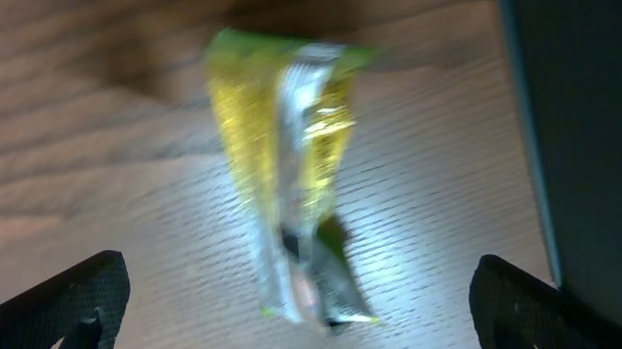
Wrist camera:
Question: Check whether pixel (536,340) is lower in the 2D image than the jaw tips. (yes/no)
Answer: yes

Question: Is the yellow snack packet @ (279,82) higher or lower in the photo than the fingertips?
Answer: higher

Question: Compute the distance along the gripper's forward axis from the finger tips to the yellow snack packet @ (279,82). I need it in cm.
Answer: about 3.7cm

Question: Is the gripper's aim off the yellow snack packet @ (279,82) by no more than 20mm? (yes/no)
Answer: no

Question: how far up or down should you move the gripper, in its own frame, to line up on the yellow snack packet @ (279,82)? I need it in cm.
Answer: up by 3.7cm

